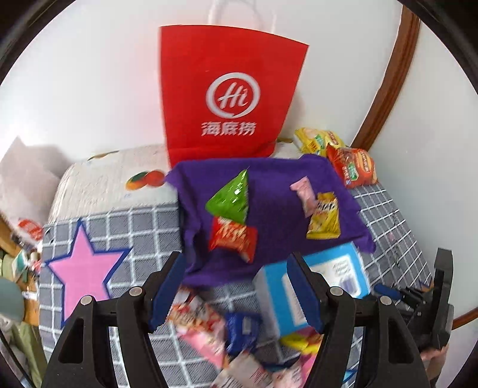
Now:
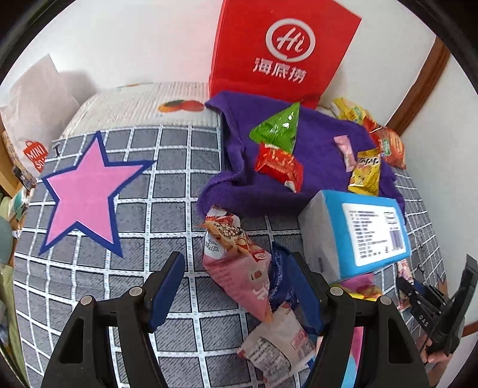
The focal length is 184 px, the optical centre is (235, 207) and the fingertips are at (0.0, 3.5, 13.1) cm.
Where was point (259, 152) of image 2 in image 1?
[212, 230]
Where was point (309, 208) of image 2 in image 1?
[257, 279]
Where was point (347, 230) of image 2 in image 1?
[286, 300]
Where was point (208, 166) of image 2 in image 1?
[173, 248]
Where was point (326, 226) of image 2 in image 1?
[267, 298]
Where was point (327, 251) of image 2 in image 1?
[271, 316]
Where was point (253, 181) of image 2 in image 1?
[209, 260]
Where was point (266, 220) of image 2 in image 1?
[224, 289]
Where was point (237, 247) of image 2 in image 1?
[193, 328]
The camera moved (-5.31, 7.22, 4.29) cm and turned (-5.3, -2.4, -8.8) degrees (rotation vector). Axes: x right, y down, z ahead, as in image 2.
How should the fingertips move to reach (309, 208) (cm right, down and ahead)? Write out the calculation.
Same point in image 1: (257, 279)
Lens distortion: small
Corrected for the turn = (257, 279) rotated by (5.3, 2.4, 8.8) degrees = (254, 263)
Disparity in x = 254 - 309 = -55 px
Pixels from centre = 254 - 235 = 19 px
Depth = (focal length * move right - pixels from centre * move ahead) / disparity = (184 * (-5.31) - 19 * 4.29) / (-55) = (-977.04 - 81.51) / (-55) = -1058.55 / (-55) = 19.2 cm
Right of the camera ~ 8.2 cm
Down from the camera ~ 0.2 cm
From the fingertips = (right, down, depth) - fingertips = (8.2, 0.2, 19.2) - (0.0, 3.5, 13.1) = (8.2, -3.3, 6.1) cm
If I closed now, would that point be between the fingertips? no
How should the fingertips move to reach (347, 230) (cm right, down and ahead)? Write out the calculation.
Same point in image 1: (286, 300)
Lens distortion: too large to triangulate
Depth ~ 14.4 cm
Right of the camera ~ 10.2 cm
Down from the camera ~ 2.1 cm
From the fingertips = (right, down, depth) - fingertips = (10.2, 2.1, 14.4) - (0.0, 3.5, 13.1) = (10.2, -1.4, 1.3) cm
If I closed now, would that point be between the fingertips? no
